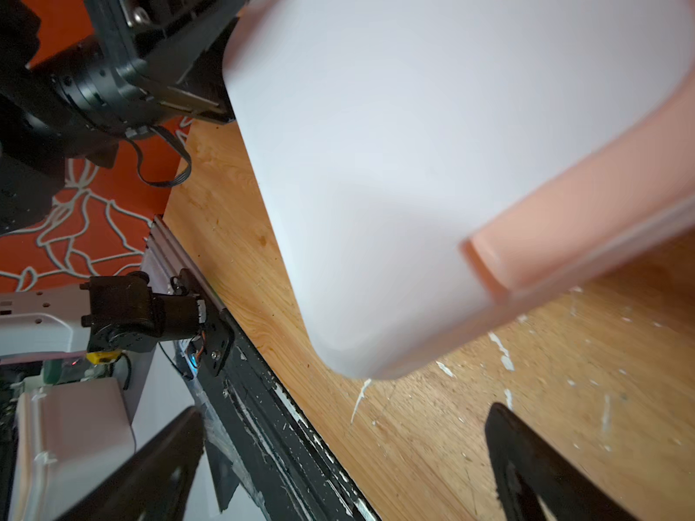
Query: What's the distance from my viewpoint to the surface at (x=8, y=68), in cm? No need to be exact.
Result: 17 cm.
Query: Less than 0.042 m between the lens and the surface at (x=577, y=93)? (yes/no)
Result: No.
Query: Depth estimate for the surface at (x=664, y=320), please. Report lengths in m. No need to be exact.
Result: 0.17 m.
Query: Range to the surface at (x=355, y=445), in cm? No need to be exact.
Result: 28 cm.
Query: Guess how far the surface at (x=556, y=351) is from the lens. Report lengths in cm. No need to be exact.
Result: 19 cm.
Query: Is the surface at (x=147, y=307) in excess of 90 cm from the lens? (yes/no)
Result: No.
